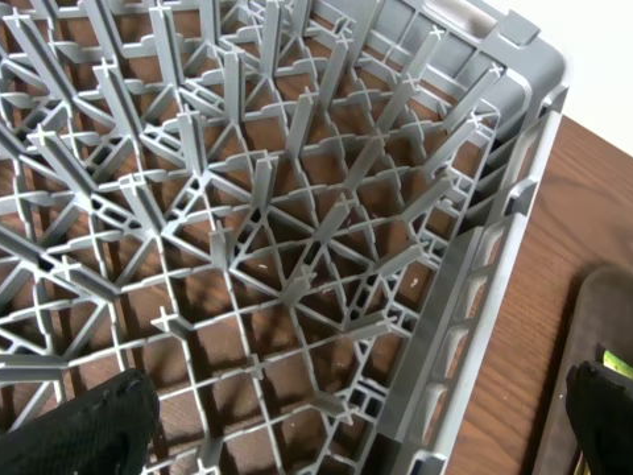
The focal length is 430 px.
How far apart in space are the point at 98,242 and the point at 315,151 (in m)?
0.174

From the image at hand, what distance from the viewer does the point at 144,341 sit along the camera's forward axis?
0.967 feet

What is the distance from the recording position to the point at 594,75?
1.256 feet

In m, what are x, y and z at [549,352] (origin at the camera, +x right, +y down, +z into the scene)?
(0.202, 0.100, 0.354)

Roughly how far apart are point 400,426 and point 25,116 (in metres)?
0.337

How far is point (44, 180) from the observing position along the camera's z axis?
314mm

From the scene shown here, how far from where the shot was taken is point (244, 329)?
30.9cm

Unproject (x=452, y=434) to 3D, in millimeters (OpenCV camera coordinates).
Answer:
(73, 105, 222)

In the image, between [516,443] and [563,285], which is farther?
[563,285]

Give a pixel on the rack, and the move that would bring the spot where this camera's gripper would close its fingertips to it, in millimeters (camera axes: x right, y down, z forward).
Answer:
(260, 198), offset (-47, -62, 216)

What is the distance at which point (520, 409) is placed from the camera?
335mm

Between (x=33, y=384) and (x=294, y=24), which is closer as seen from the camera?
(x=33, y=384)

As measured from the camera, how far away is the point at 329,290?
32.3cm

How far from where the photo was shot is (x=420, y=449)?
23.5cm

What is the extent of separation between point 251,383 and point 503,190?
0.232 meters

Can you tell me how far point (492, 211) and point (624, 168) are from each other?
23.7 cm

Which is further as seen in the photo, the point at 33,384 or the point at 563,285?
the point at 563,285

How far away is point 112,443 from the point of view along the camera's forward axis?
3.41 inches
